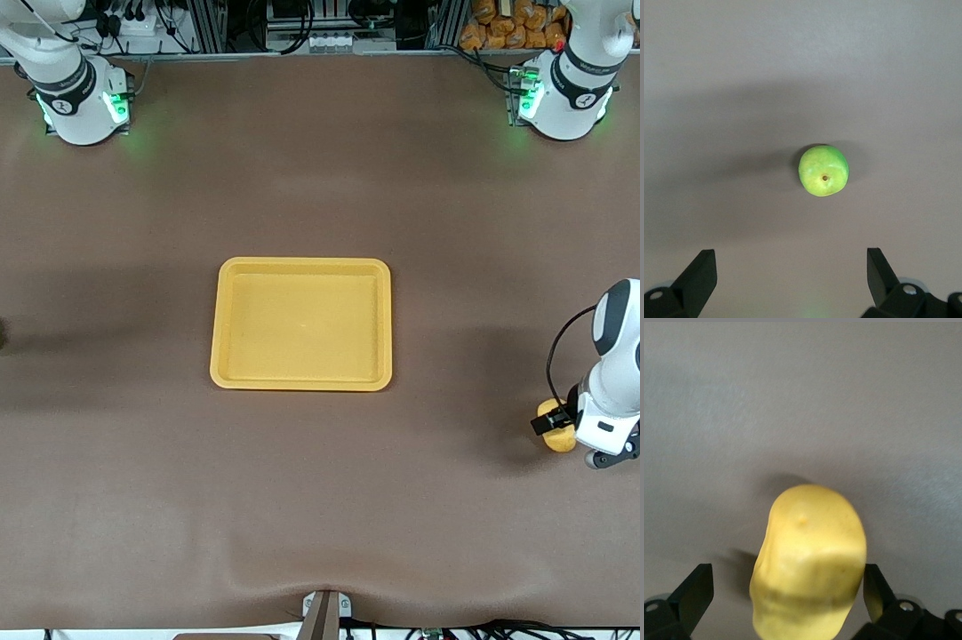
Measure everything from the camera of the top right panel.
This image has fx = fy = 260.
| required lateral move for the apple at <823, 171> | right |
